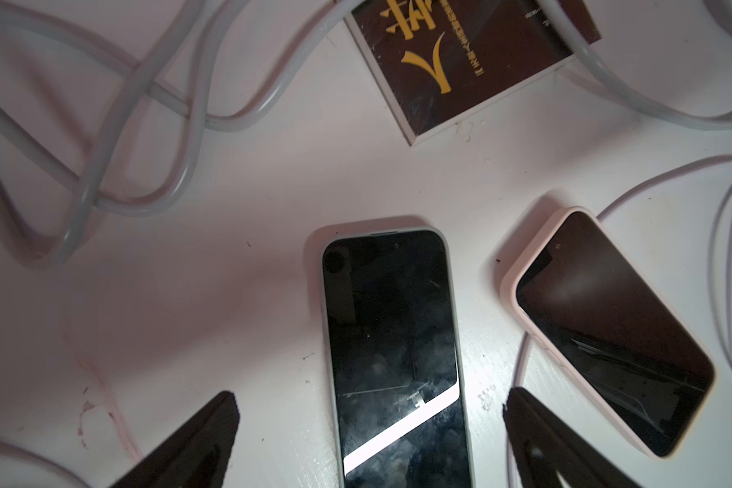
How far do the fingertips need to slide left or right to match up with the phone at pixel (389, 302)?
Right: 0.010 m.
Depth reading at the phone at pixel (389, 302)?
Around 0.153 m.
